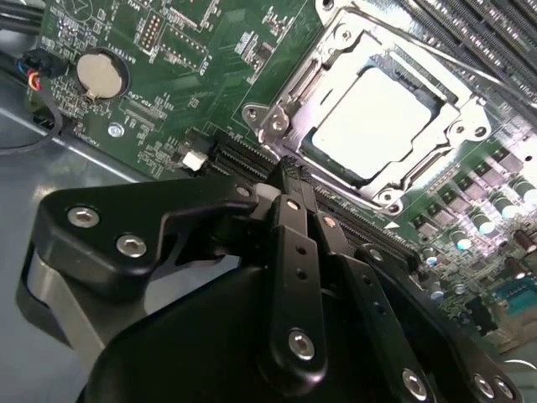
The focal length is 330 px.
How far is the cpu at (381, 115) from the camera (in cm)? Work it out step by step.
Physical span ≈ 4.3 cm
Edges: (342, 165), (404, 88)
Span in pixels = √((404 - 342)² + (165 - 88)²) = 99 px
Distance = focal length · physical span / span in pixels = 330 · 4.3 / 99 = 14.3 cm
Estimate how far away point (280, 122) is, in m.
0.155
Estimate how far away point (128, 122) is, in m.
0.165
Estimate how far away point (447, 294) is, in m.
0.222
